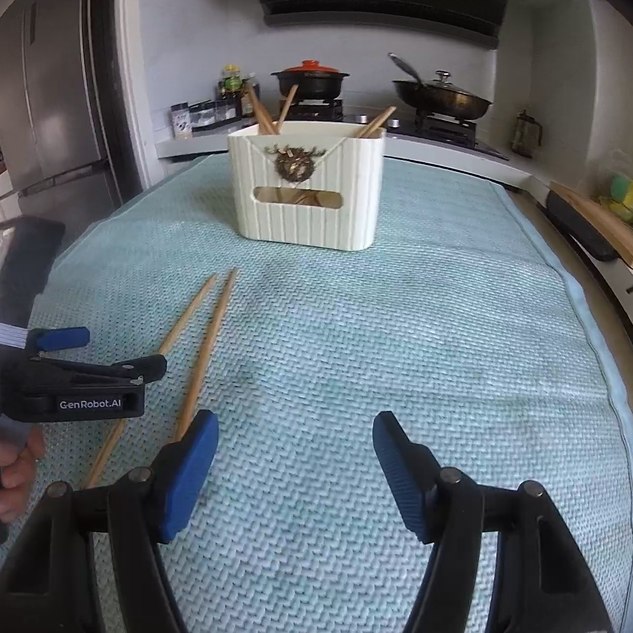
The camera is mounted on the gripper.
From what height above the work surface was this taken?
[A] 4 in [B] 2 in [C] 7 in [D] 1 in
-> C
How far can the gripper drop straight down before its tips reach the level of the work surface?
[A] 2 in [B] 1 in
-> A
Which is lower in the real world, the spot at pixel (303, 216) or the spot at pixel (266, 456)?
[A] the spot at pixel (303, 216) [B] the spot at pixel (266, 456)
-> B
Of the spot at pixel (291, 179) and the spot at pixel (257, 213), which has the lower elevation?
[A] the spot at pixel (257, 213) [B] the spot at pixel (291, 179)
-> A
